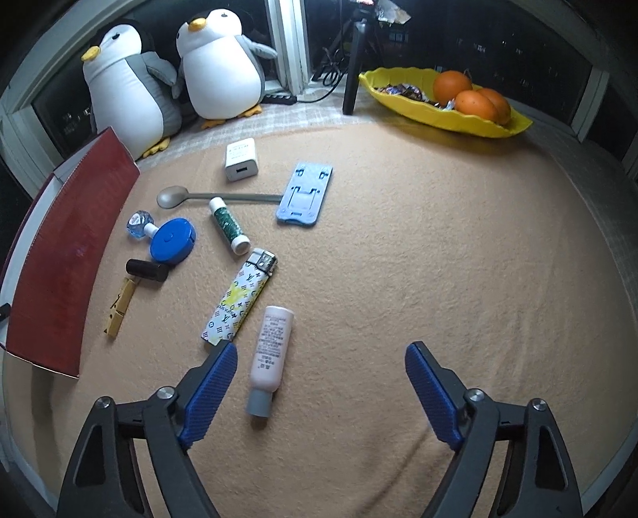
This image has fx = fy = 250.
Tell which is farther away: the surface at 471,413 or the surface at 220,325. The more distant is the surface at 220,325.
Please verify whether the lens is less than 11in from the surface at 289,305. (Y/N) Y
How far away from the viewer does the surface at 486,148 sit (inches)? It's 10.4in away.
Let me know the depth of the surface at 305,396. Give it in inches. 5.9in or so.
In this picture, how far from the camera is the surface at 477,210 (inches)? Roughly 8.2in.
